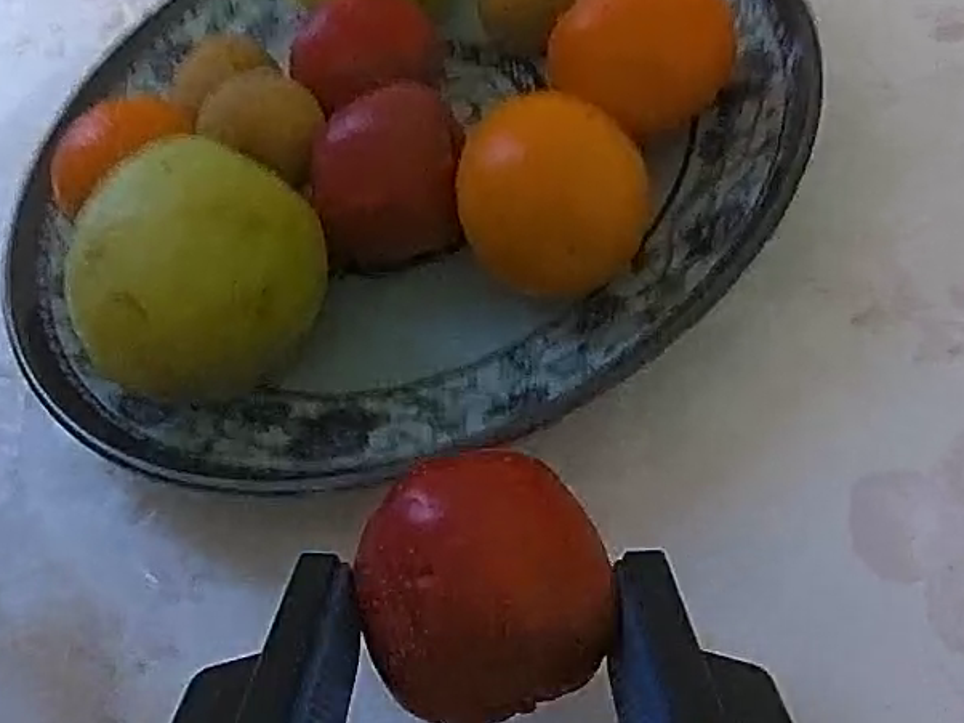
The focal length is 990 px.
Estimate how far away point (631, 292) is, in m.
0.163
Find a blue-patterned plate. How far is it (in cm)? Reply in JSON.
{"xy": [742, 151], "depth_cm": 17.2}
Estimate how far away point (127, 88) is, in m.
0.234
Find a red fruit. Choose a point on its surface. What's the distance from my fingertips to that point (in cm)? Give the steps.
Where the fingertips would meet: at (505, 600), depth ≈ 12.9 cm
Red fruit: at (486, 587), depth ≈ 10.7 cm
Ahead = object depth − fingertip depth = 10.7 − 12.9 = -2.2 cm
Right of the fingertips ≈ -0.2 cm
Down from the fingertips ≈ -0.8 cm
Straight-line distance = √(ahead² + right² + down²) = √((-2.2)² + (-0.2)² + (-0.8)²) = 2.3 cm
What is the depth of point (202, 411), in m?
0.173
